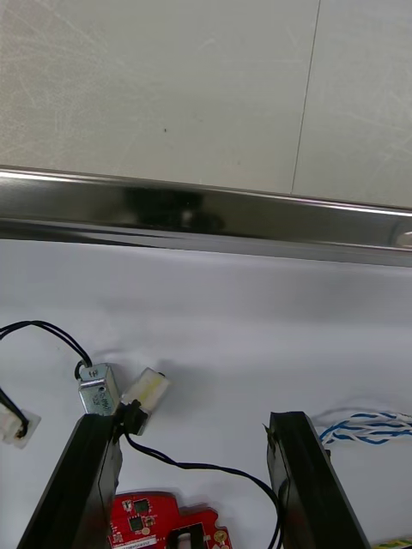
Say how far pixel (x=250, y=404) is from the round red circuit board seen at (x=158, y=516).
(A) 0.126 metres
(B) 0.035 metres
(C) 0.067 metres
Answer: (C) 0.067 metres
What's the distance from my viewpoint to the round red circuit board seen at (x=158, y=516)?
(A) 0.073 metres
(B) 0.147 metres
Answer: (B) 0.147 metres
Where along the depth axis is pixel (x=319, y=316), counting from the camera?
(A) 0.130 metres
(B) 0.374 metres
(C) 0.221 metres
(D) 0.077 metres
Answer: (A) 0.130 metres
Please report the distance between the lens and pixel (x=24, y=323).
(A) 0.118 metres
(B) 0.054 metres
(C) 0.011 metres
(D) 0.025 metres
Answer: (A) 0.118 metres
Depth-wise, which is further back, pixel (x=257, y=495) or pixel (x=187, y=112)?
(A) pixel (x=257, y=495)
(B) pixel (x=187, y=112)
Answer: (A) pixel (x=257, y=495)
